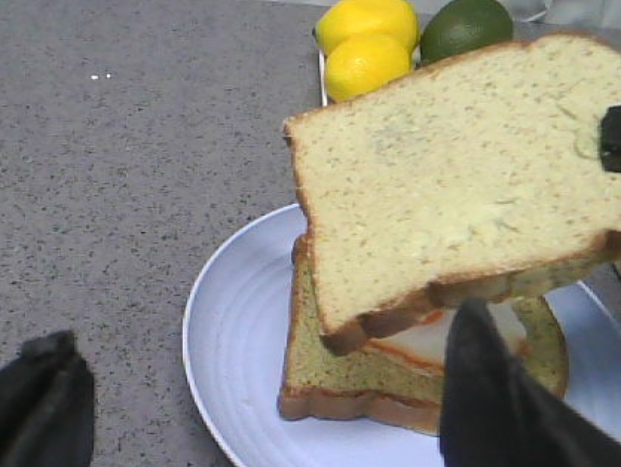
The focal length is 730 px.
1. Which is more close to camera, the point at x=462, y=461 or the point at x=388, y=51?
The point at x=462, y=461
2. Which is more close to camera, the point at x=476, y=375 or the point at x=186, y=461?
The point at x=476, y=375
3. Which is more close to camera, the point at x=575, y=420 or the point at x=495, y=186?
The point at x=575, y=420
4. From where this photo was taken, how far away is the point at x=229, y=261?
Approx. 40.1 cm
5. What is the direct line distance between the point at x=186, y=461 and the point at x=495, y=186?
Approx. 18.5 cm
